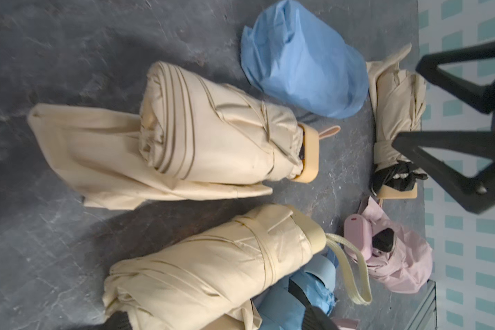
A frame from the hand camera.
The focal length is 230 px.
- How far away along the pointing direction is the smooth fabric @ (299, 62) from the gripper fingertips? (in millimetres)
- 146mm
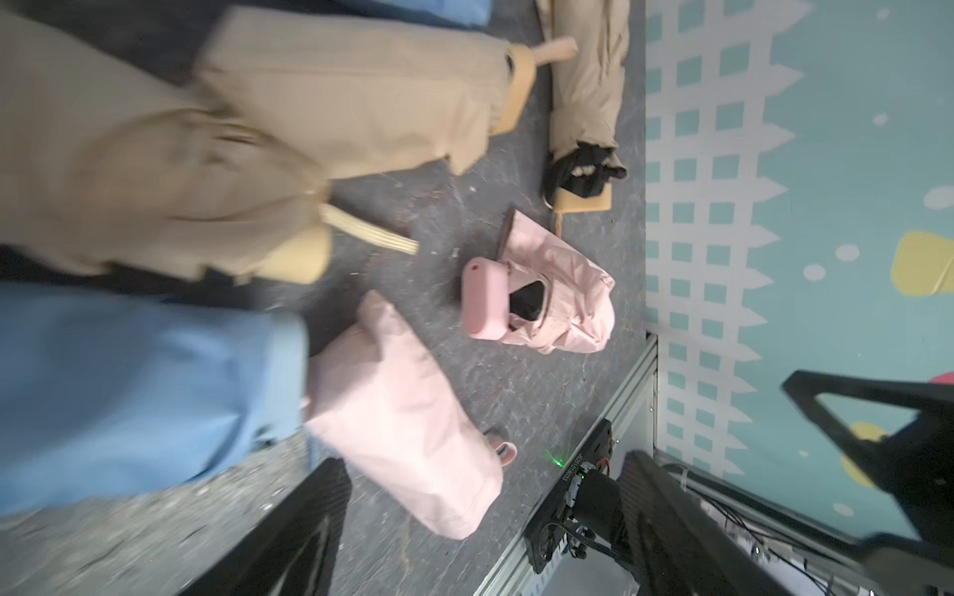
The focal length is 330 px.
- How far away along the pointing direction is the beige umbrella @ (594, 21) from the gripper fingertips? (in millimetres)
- 260mm
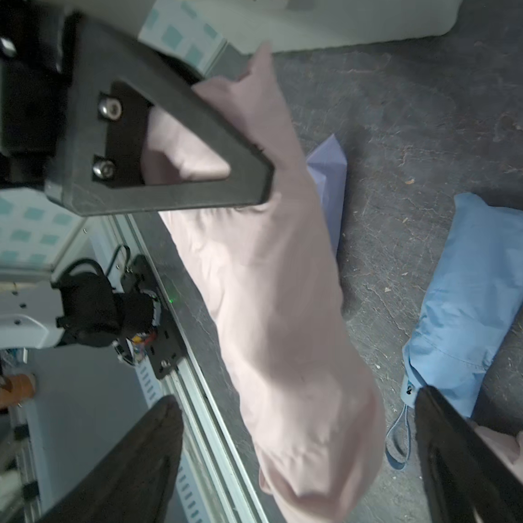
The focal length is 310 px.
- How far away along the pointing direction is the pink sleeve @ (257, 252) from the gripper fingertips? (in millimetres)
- 40mm
